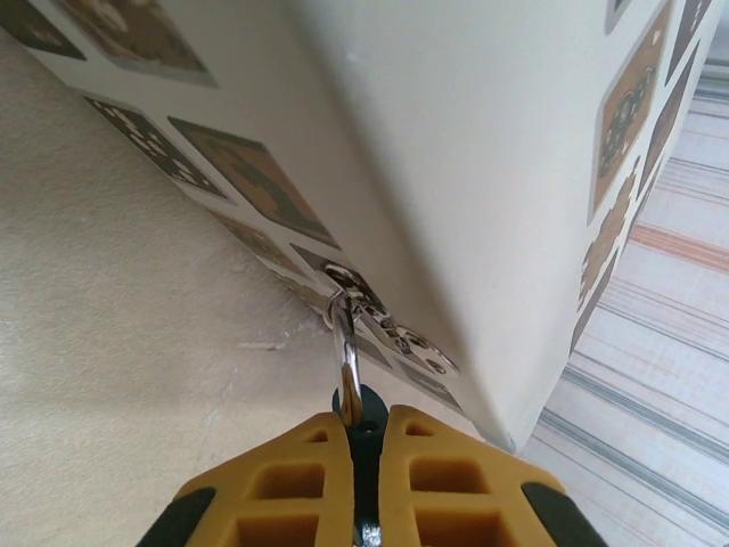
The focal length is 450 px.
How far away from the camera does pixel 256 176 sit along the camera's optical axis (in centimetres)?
6.1

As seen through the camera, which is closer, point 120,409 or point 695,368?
point 120,409

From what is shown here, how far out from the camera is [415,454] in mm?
72

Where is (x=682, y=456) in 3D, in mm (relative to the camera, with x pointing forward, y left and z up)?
(557, -409, -235)

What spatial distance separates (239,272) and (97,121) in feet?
0.212

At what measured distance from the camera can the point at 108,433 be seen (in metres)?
0.137

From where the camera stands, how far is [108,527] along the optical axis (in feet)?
0.501

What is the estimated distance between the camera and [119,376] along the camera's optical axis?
132 millimetres

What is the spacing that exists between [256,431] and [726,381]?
2.044 feet

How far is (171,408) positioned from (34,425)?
0.042 meters

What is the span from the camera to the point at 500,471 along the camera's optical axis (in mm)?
67

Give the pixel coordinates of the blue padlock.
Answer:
(344,377)

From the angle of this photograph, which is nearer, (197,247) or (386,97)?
(386,97)

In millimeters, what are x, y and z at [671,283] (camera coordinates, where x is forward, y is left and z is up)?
(604, -428, -17)

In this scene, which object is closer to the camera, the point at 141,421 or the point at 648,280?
the point at 141,421

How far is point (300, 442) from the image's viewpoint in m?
0.078

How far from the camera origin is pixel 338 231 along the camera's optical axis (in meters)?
0.061

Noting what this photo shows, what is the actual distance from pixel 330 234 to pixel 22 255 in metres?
0.082
